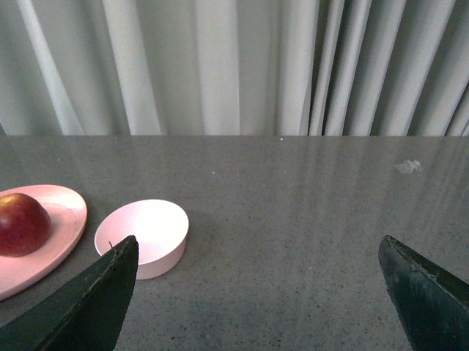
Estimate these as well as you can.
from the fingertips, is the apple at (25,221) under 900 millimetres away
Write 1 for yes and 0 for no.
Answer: 1
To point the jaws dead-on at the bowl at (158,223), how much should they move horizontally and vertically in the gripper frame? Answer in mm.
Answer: left: 122 millimetres and down: 206 millimetres
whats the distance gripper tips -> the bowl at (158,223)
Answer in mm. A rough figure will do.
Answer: 359 millimetres
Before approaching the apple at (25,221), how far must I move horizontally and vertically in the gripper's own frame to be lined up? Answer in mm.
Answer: left: 284 millimetres and down: 169 millimetres
